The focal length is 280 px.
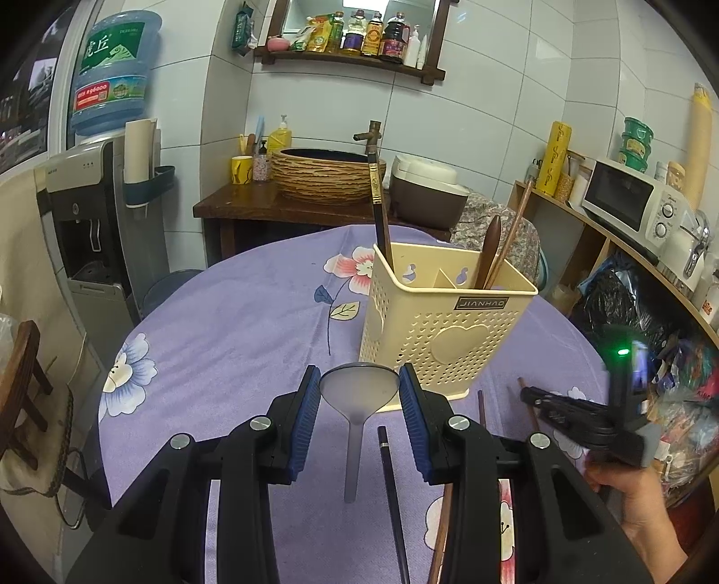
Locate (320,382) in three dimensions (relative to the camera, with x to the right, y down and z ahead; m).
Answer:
(-0.019, 0.038, 0.125)

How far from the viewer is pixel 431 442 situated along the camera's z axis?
6.9cm

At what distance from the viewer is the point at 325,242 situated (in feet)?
1.787

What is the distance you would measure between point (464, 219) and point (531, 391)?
711mm

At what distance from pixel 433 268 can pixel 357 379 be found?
15.9 cm

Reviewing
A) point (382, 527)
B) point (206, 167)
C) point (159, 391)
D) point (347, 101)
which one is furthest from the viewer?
point (347, 101)

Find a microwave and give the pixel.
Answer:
[629, 198]

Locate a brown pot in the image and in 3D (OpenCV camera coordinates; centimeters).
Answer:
(427, 189), at (18.1, -30.2, 68.4)

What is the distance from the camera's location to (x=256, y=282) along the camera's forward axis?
0.406 metres

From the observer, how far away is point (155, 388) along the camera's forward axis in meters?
0.225

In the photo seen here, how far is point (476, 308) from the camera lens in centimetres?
20.1

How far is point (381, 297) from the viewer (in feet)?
0.693

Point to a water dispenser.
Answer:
[90, 216]

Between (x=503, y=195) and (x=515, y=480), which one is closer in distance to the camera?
(x=515, y=480)

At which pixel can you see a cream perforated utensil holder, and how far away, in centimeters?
[443, 324], 20.3 centimeters

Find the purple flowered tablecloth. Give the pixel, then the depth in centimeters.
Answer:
(234,324), 32.8 centimeters

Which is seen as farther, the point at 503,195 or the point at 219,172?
the point at 503,195

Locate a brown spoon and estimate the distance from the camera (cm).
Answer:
[490,247], 24.4 cm

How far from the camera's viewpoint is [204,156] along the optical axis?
0.678m

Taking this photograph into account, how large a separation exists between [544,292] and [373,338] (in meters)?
1.250

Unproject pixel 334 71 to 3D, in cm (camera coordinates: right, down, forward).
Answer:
(-10.6, -93.0, 82.4)

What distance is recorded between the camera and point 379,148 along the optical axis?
1.043m

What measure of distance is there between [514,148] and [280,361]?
1367 millimetres
